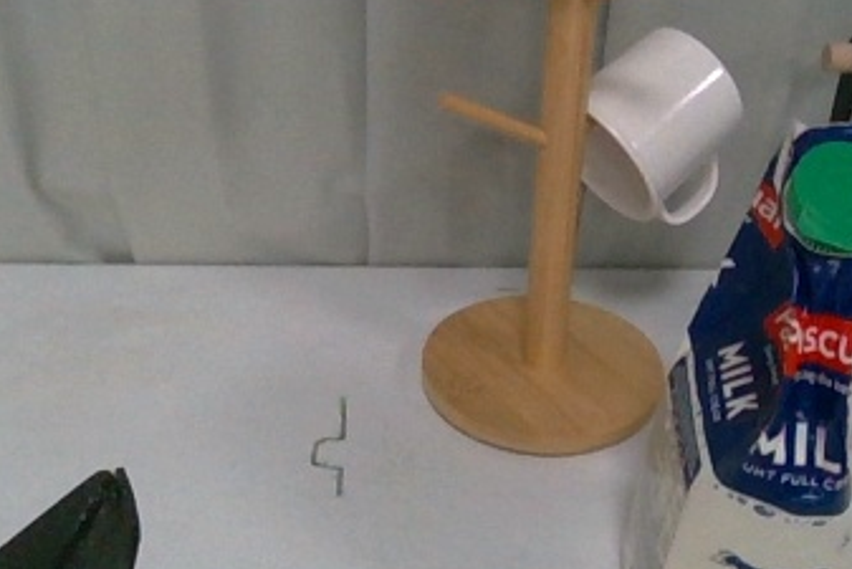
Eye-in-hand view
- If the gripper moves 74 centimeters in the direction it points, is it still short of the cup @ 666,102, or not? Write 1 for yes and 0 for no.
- 0
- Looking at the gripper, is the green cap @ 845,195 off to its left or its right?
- right
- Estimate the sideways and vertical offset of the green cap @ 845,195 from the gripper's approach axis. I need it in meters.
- 0.104 meters right; 0.052 meters down
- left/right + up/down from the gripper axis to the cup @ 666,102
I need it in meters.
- 0.096 meters right; 0.094 meters down
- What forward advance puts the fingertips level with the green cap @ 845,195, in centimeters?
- 17.4 centimeters
